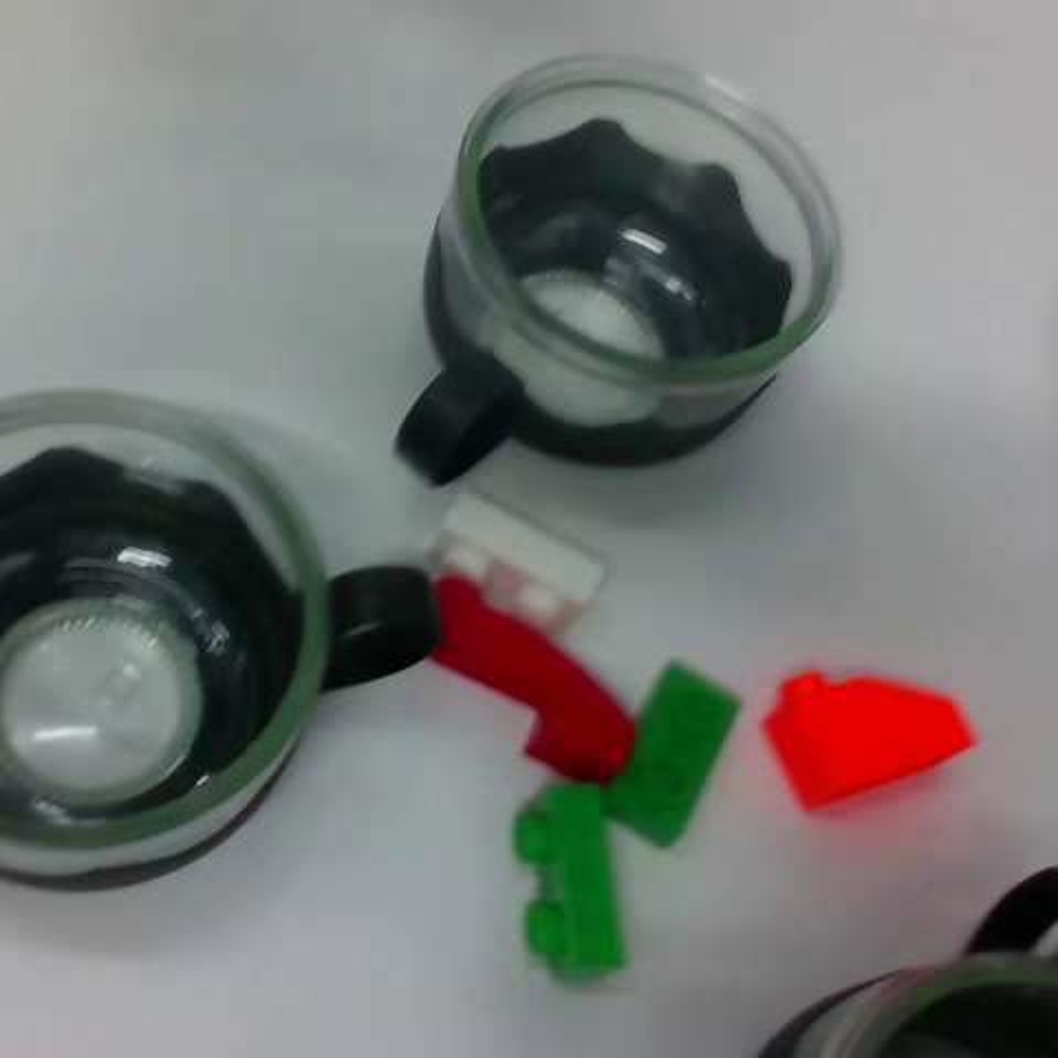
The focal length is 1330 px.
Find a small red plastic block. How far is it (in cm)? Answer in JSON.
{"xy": [849, 737], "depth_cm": 25.4}
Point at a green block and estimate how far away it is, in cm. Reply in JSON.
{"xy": [684, 726], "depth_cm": 25.5}
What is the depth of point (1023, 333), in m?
0.324
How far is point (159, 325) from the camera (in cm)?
28.9
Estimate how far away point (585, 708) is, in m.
0.248
